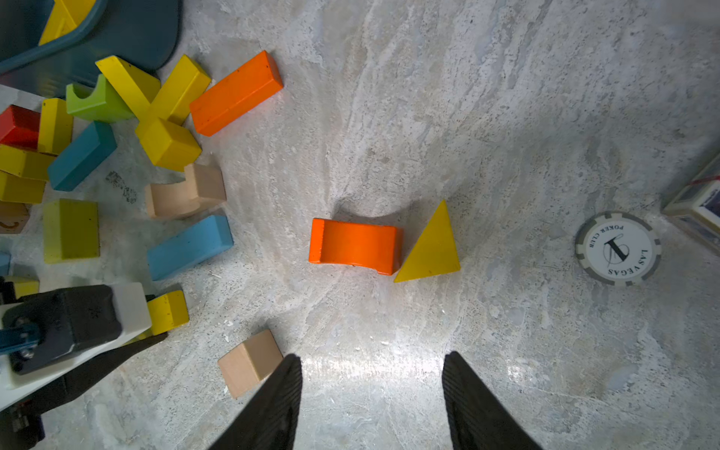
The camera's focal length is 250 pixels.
Prompt: To slide the blue block at 203,241 away from the centre of the photo, which side of it should I push, left or right?
A: right B: left
Response: A: right

Prompt: Suppose someone stood far beyond both objects, looking straight back toward the camera. Which would be farther from them, the poker chip at 618,249 or the blue block at 203,241?
A: the blue block B: the poker chip
Response: B: the poker chip

Prompt: Suppose the poker chip at 618,249 were carried across to the other side of the gripper. Would the gripper then be to the right of it, as the camera sees it?
A: no B: yes
Response: B: yes

Prompt: If the blue block at 203,241 and the poker chip at 618,249 were towed in a line straight toward the camera, would the blue block at 203,241 be in front?
A: no B: yes
Response: A: no

Prompt: Starting at the poker chip at 618,249 in the picture, which horizontal direction leads away from the orange arch block at 343,242, left or right?
A: right B: left
Response: A: right

Prompt: Would light from a torch held at the blue block at 203,241 have to travel left or right across the picture to reach the orange arch block at 343,242?
A: right B: left
Response: A: right

